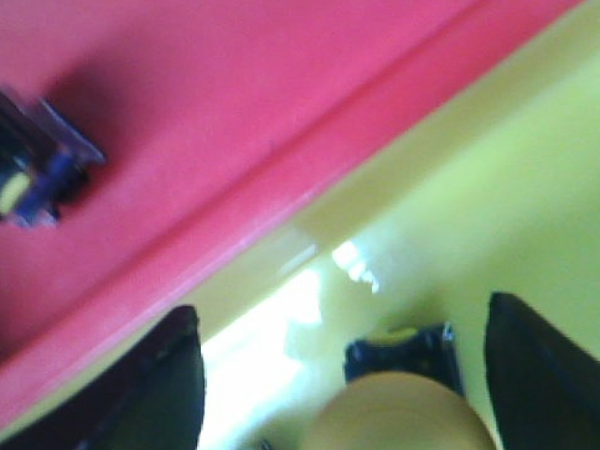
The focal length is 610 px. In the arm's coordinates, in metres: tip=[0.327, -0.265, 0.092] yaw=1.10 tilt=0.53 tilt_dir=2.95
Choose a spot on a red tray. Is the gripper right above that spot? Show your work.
Red tray: at (241, 45)
Where the gripper would land: (391, 317)
Gap right in the image ≈ -0.048 m
Gap up in the image ≈ 0.091 m
Image right, in the arm's axes = (cos(yaw), sin(yaw)) = (cos(1.10), sin(1.10)) = (0.454, 0.891)
Image up, in the arm's axes = (-sin(yaw), cos(yaw)) = (-0.891, 0.454)
Move = gap right × image right + gap up × image up = -0.048 × (0.454, 0.891) + 0.091 × (-0.891, 0.454) = (-0.103, -0.001) m
New position = tip + move = (0.327, -0.265) + (-0.103, -0.001) = (0.224, -0.266) m
Distance to move = √((-0.103)² + (-0.001)²) = 0.103 m
Lined up (within 0.02 m)? 0.103 ≥ 0.02, so no
